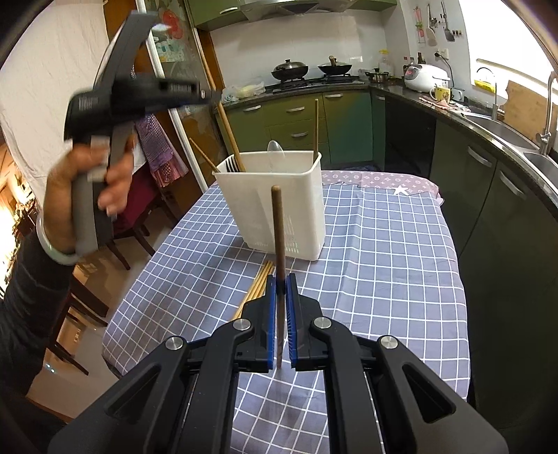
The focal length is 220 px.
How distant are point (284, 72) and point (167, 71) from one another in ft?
3.07

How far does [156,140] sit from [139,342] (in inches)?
46.47

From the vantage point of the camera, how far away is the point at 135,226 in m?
1.20

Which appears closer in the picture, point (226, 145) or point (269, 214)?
point (269, 214)

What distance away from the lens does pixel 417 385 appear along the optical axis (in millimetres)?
45

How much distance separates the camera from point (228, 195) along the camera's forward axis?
29.8 cm

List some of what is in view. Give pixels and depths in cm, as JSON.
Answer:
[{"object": "blue-and-white checked cloth", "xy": [384, 258], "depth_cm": 30.4}, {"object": "white plastic utensil caddy", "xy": [303, 209], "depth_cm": 26.0}]

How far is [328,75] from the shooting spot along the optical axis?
4.867 ft

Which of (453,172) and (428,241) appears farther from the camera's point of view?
(453,172)

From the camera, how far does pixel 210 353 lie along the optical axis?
0.06 metres

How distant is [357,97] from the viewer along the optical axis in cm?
137.0

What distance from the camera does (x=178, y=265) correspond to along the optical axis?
391 mm

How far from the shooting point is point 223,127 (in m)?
1.60

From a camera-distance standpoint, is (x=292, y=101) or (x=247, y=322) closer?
(x=247, y=322)

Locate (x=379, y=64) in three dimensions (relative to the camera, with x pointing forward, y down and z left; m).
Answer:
(1.478, -1.660, -1.019)

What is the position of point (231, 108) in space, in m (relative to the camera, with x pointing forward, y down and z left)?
(1.496, -0.972, 0.370)

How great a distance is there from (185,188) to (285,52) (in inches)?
61.93

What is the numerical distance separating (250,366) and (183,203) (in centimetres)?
162.4
